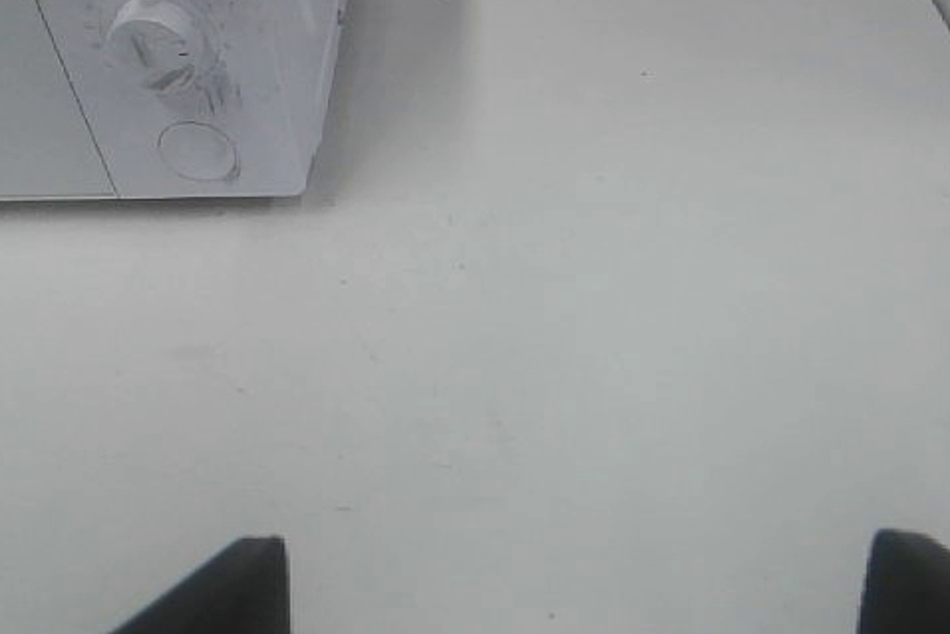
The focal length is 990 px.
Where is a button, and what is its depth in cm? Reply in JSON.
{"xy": [199, 152], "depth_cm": 48.7}
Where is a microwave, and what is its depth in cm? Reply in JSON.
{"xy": [136, 52], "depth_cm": 42.7}
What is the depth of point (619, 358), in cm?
46.5
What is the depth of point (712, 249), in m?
0.517
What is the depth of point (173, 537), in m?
0.398
